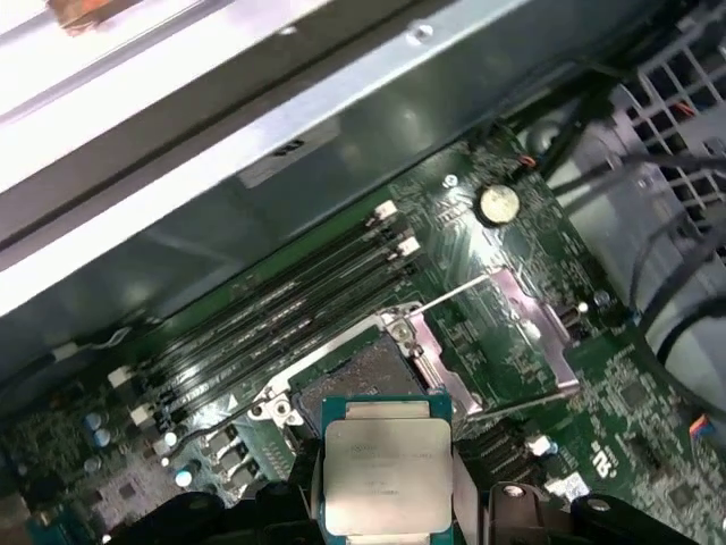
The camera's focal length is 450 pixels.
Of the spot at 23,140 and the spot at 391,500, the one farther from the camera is the spot at 23,140.
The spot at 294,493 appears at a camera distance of 110 millimeters.
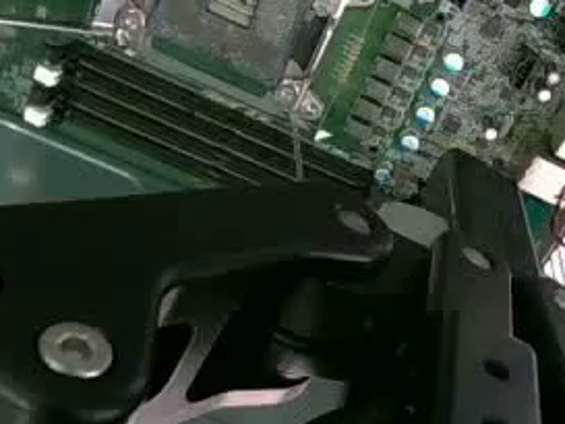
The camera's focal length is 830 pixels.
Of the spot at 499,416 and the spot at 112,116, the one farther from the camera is the spot at 112,116.
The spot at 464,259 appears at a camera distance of 113 millimeters.
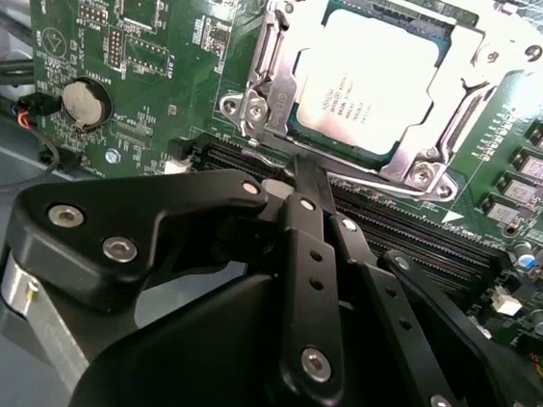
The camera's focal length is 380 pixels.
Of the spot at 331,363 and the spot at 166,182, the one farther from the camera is the spot at 166,182.
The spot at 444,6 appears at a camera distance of 120 millimeters.
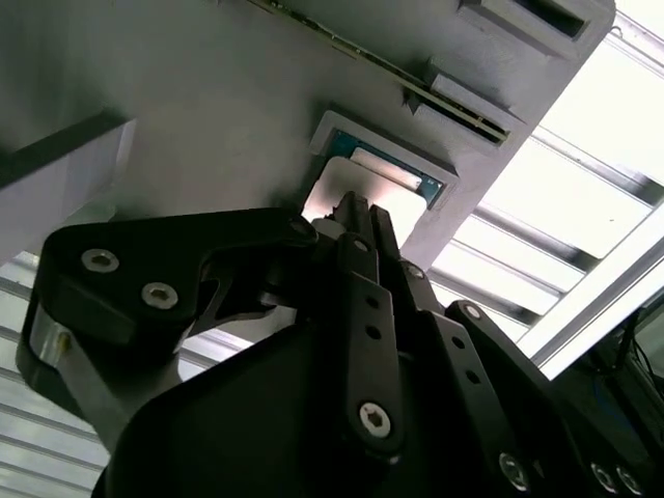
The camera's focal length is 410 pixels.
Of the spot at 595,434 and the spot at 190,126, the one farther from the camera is the spot at 190,126.
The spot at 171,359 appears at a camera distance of 75 millimeters.
